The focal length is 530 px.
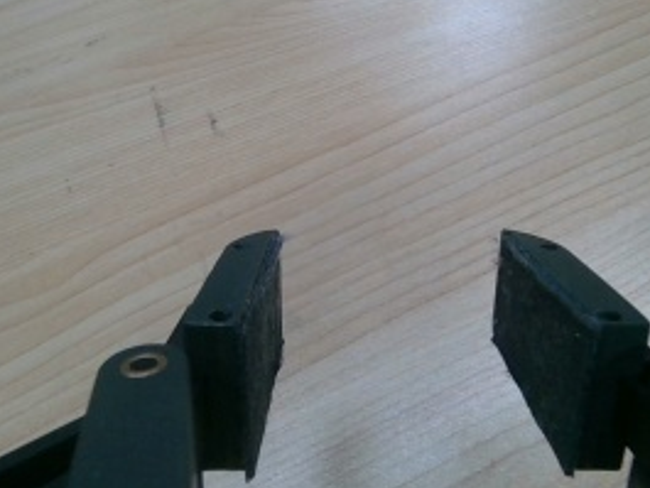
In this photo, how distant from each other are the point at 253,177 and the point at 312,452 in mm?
105

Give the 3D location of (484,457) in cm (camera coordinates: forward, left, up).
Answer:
(13.9, -4.2, -5.6)

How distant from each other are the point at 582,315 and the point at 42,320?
0.174 m

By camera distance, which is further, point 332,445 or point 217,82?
point 217,82

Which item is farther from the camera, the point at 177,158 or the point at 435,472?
the point at 177,158

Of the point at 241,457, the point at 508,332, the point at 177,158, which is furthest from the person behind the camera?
the point at 177,158

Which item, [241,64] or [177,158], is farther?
[241,64]

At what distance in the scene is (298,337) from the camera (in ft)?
0.545

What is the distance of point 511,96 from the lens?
0.209 metres

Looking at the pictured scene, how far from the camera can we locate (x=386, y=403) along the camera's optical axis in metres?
0.151

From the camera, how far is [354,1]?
260mm

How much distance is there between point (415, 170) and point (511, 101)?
0.051m

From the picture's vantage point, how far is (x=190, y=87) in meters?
0.243

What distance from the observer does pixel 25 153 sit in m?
0.234

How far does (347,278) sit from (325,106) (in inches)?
3.28

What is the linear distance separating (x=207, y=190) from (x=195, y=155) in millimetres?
21

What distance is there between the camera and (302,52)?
0.244 m

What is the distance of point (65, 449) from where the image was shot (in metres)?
0.067

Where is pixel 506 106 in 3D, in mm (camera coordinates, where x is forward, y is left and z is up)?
(206, -71, 54)

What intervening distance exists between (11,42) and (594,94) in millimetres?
289

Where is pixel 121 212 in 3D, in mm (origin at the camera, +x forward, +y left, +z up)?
(206, 78, 12)

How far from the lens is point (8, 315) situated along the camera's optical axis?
0.617 ft

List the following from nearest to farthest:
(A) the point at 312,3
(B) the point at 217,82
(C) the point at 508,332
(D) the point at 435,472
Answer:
1. (C) the point at 508,332
2. (D) the point at 435,472
3. (B) the point at 217,82
4. (A) the point at 312,3
